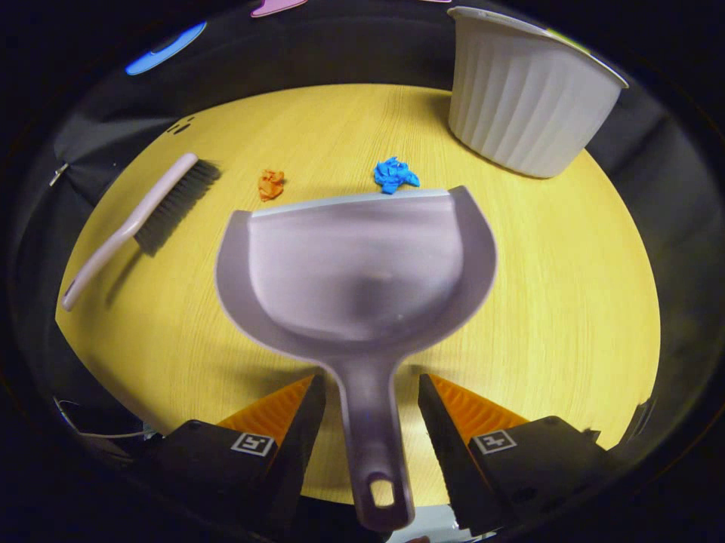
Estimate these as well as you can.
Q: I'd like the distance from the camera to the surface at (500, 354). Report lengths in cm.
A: Maybe 15.6 cm.
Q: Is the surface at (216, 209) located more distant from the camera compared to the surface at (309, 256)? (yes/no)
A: yes
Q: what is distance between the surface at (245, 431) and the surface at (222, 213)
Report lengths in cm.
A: roughly 24.0 cm
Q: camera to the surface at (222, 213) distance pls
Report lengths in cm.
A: The surface at (222, 213) sits about 22.8 cm away.
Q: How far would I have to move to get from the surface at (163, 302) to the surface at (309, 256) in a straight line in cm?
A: Looks like 16.9 cm.
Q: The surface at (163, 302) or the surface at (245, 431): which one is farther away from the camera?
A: The surface at (163, 302) is the farther one.
